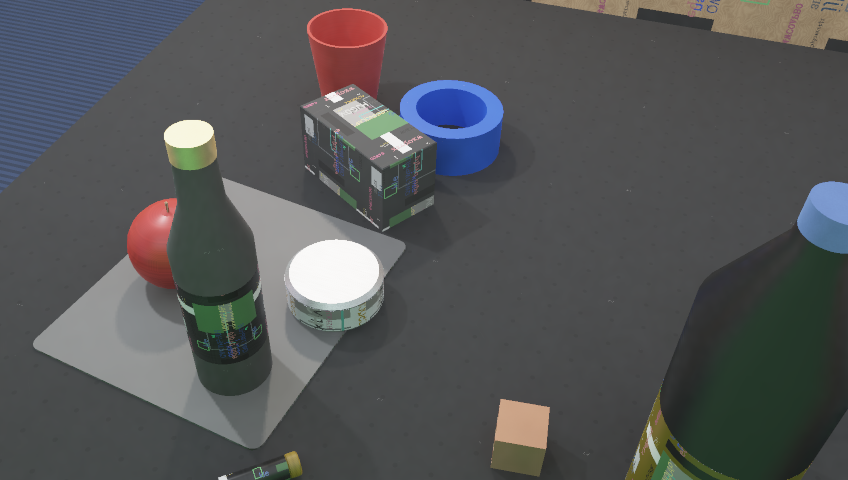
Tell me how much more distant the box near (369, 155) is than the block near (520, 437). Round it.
Approximately 17 centimeters
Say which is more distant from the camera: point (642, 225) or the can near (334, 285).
Point (642, 225)
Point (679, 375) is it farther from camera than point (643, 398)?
No
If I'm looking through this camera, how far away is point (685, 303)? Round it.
Approximately 73 centimeters
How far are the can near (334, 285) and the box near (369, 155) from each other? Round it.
Approximately 14 centimeters
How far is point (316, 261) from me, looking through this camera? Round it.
Approximately 70 centimeters
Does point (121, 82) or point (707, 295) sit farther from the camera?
Point (121, 82)
